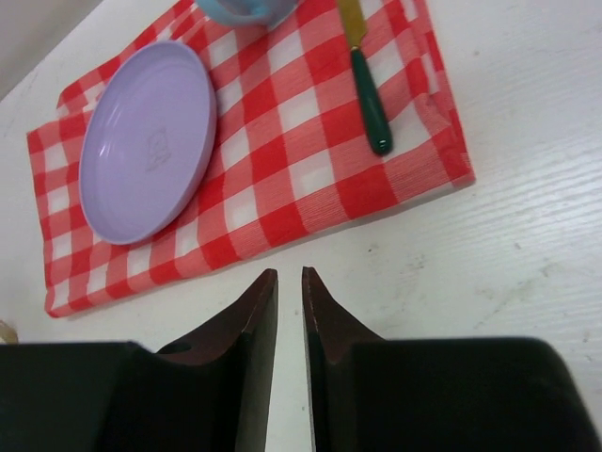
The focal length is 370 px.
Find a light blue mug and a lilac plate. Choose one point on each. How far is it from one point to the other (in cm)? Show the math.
Light blue mug: pixel (232, 13), depth ~ 25.1 cm
Lilac plate: pixel (151, 127), depth ~ 37.4 cm
Gap across the image ~ 11.4 cm
Depth gap = 37.4 - 25.1 = 12.3 cm
Distance = sqrt(gap across the image**2 + depth gap**2) = sqrt(11.4**2 + 12.3**2) = 16.8 cm
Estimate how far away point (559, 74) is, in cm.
20.0
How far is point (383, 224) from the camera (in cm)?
24.0
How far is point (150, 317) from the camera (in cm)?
34.8
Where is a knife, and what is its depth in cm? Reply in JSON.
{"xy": [377, 127], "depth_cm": 22.4}
